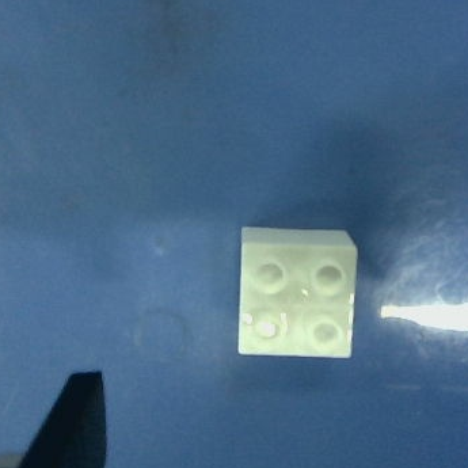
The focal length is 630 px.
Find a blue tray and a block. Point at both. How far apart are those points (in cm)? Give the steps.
Blue tray: at (109, 48), depth ~ 21.8 cm
Block: at (296, 271), depth ~ 19.8 cm
Difference across the image ~ 9.8 cm
Depth difference = 21.8 - 19.8 = 2.0 cm
Total distance = sqrt(difference across the image**2 + depth difference**2) = sqrt(9.8**2 + 2.0**2) = 10.0 cm
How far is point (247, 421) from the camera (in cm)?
24.1
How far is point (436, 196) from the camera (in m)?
0.227
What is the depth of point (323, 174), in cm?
22.5
